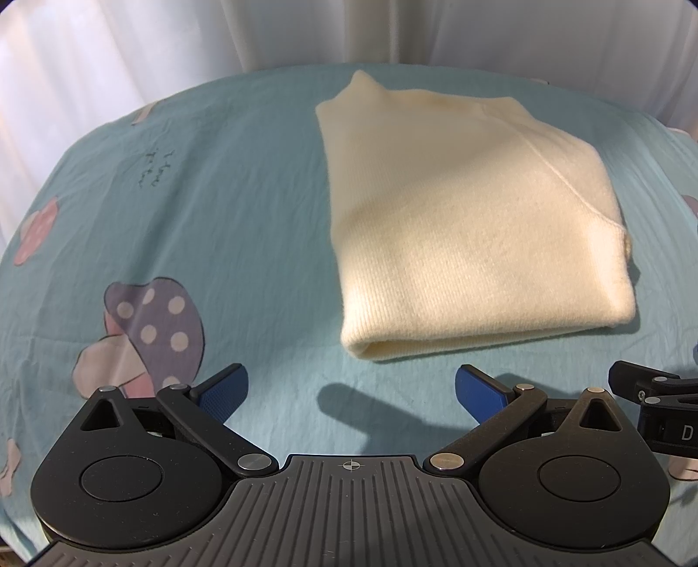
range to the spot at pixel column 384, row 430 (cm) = 16.1
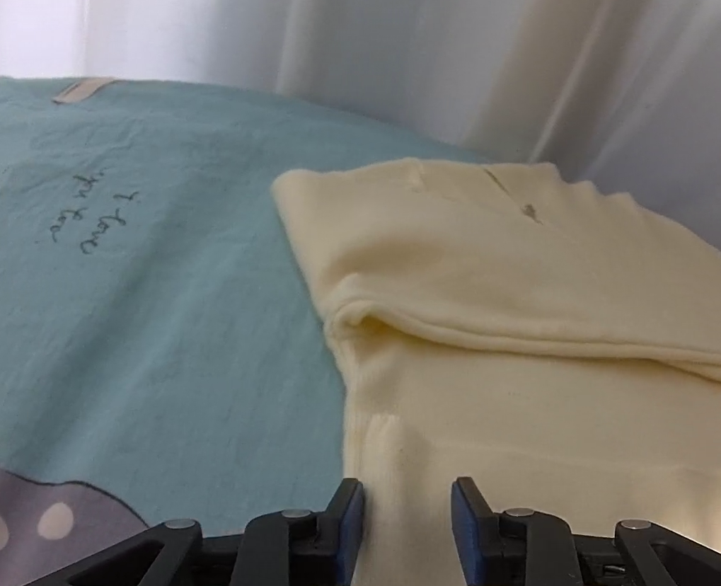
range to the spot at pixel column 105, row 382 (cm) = 19.2
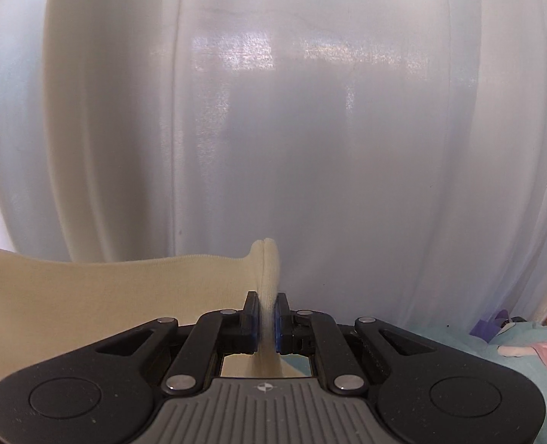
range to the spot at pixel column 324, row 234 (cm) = 33.2
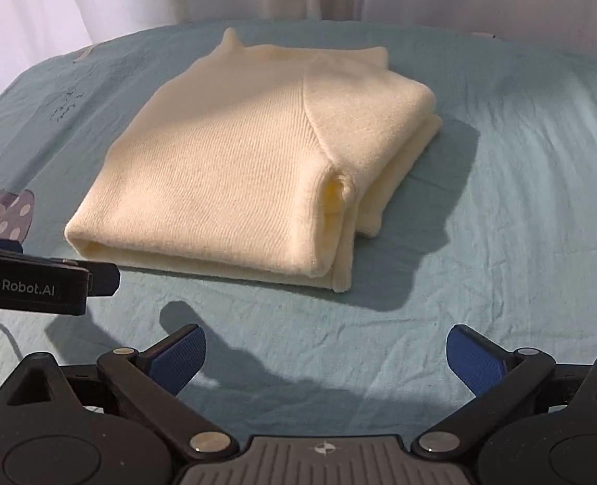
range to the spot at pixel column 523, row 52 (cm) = 35.8
